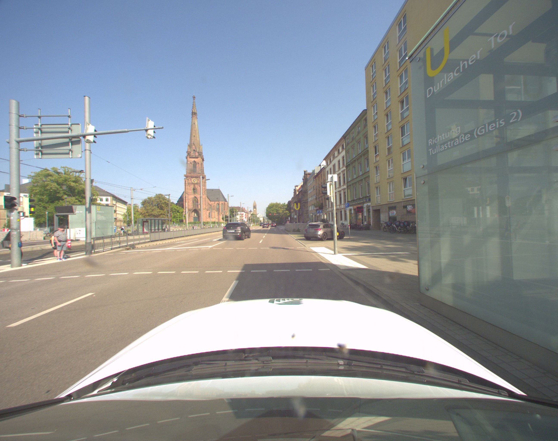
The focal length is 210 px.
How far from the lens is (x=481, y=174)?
8.03ft

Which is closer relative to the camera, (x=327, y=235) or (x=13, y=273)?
(x=13, y=273)

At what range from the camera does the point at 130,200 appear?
3136 centimetres

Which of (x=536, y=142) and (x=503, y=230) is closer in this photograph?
(x=536, y=142)

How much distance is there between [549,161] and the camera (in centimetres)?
184

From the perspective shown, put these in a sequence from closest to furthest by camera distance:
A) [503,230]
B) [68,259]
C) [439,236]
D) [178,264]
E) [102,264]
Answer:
[503,230], [439,236], [178,264], [102,264], [68,259]

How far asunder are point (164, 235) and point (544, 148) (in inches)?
919

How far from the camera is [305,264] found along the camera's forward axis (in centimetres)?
735

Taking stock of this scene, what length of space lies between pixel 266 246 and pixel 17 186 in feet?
38.0

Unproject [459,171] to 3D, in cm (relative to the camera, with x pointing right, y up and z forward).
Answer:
(228, 61, 270)

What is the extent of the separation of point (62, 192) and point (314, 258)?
282ft

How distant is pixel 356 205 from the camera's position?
1346 inches

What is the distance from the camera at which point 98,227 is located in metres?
25.7

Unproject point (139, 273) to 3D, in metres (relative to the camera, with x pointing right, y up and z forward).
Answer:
(-4.23, -1.59, 6.17)

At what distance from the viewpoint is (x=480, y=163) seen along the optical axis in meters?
2.47

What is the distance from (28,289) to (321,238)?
48.4 ft

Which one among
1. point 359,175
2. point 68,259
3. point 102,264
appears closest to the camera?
point 102,264

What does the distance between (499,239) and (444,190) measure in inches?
36.1

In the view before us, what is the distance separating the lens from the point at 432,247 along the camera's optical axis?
3186 mm

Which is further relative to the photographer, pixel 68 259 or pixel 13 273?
pixel 68 259

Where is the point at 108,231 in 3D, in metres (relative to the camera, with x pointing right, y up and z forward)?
(-22.89, -1.64, 27.38)

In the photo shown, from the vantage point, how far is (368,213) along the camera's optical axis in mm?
30787

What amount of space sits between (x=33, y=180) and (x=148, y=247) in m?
75.1
